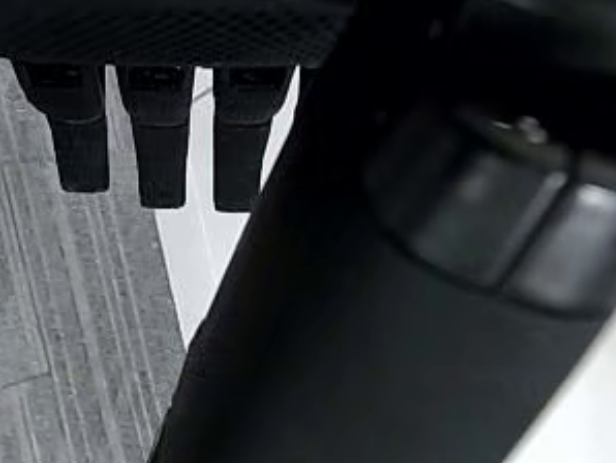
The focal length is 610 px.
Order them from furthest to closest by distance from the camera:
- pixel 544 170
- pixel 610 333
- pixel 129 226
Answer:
1. pixel 129 226
2. pixel 610 333
3. pixel 544 170

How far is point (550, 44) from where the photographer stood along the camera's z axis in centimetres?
4.9

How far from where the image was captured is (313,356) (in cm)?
5.1

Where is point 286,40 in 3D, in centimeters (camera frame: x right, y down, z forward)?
(-0.3, -2.6, 8.4)

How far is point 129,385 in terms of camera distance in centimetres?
63.3

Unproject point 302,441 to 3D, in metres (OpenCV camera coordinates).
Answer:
(-0.001, 0.019, 0.055)

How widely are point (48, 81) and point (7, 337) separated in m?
0.528

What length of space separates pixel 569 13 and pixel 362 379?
0.031 m

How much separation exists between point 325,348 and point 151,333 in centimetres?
63.9

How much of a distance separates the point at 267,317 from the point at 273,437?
0.011m

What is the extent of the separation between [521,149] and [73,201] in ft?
2.078

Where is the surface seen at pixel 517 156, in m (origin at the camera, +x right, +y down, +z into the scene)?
(0.014, -0.005, 0.044)

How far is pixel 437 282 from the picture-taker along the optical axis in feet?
0.155

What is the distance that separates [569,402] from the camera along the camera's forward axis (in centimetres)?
37.1

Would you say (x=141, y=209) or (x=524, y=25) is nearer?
(x=524, y=25)

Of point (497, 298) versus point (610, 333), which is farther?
point (610, 333)

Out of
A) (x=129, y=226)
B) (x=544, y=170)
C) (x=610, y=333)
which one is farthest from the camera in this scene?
(x=129, y=226)

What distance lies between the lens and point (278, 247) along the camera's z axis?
0.052 metres

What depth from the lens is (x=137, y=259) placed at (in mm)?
659

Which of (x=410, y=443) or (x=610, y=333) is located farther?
(x=610, y=333)

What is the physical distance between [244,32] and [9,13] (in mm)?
30

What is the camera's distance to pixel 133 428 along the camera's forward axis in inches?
24.74

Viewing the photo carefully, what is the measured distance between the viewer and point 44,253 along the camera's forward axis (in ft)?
1.949
